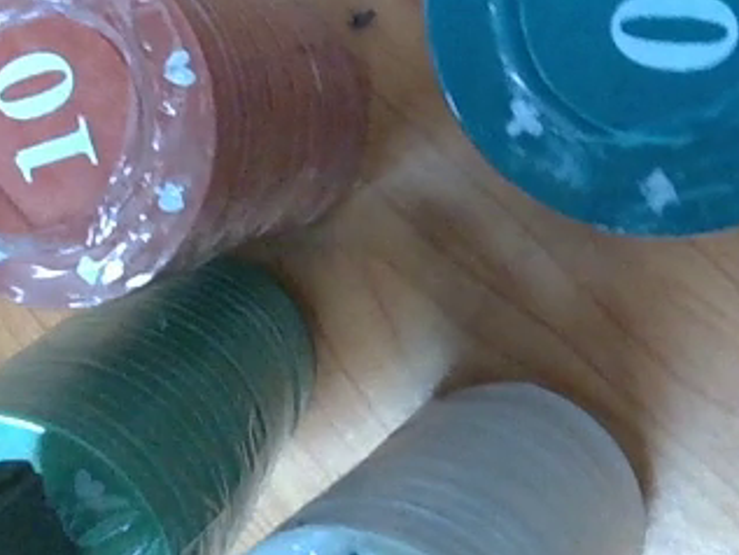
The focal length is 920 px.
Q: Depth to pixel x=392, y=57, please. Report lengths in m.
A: It's about 0.134 m away.
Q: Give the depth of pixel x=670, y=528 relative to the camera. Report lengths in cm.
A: It's about 13.5 cm away.
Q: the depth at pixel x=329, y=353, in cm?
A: Estimated at 15.0 cm.
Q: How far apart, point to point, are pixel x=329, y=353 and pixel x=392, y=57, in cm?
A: Straight line: 4.9 cm.
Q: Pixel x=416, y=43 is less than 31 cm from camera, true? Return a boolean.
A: True
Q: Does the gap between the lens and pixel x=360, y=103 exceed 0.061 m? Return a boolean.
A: True
